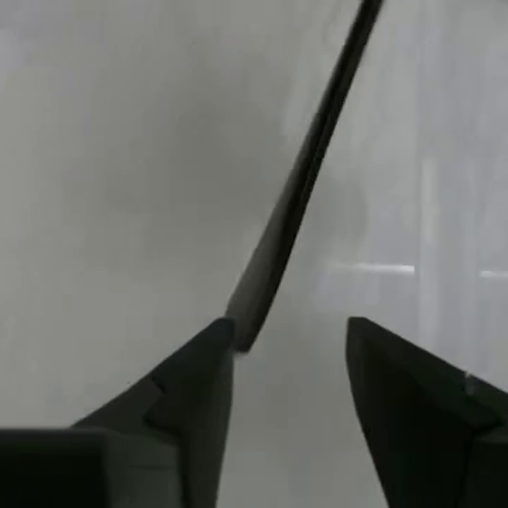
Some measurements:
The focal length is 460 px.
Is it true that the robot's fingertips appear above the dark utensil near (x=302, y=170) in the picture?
No.
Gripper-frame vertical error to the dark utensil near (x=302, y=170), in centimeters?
To line the gripper up with the dark utensil near (x=302, y=170) in its own frame, it must move 2.3 centimeters up.
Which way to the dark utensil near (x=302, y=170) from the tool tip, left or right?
For alignment with the dark utensil near (x=302, y=170), the direction of travel is right.
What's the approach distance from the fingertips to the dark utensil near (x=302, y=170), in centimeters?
The gripper's remaining advance to be level with the dark utensil near (x=302, y=170) is 9.1 centimeters.
